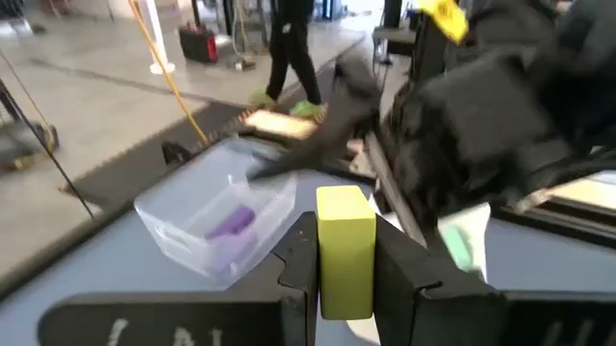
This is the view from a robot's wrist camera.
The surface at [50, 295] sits 35.7 centimetres from the camera.
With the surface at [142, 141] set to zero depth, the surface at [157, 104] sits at 57.0 centimetres.
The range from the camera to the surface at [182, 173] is 42.8 centimetres.
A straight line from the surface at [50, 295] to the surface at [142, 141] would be 221.6 centimetres long.
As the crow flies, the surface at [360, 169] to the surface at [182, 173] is 27.4 centimetres.
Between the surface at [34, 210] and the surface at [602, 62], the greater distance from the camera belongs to the surface at [34, 210].
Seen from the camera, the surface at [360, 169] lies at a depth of 51.8 centimetres.
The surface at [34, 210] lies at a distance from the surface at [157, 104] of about 144.7 centimetres.
